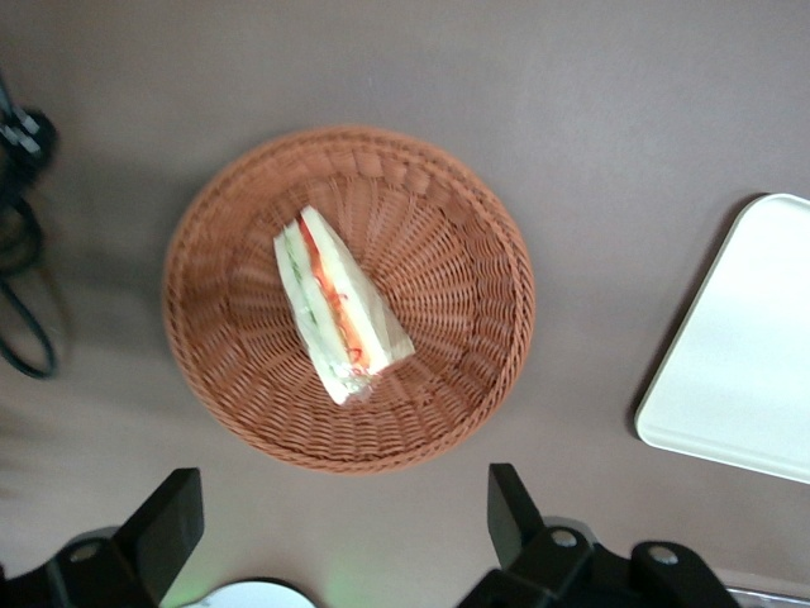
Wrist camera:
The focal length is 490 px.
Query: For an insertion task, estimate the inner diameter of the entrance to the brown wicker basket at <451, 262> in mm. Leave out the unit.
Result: 274
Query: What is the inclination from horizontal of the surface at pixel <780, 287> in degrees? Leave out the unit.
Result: 2
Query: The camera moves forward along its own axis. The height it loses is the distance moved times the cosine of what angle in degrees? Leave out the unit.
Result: 20
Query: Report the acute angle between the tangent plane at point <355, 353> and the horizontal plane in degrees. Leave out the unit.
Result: 43
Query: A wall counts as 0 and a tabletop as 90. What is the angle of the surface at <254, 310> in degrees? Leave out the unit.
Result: 87
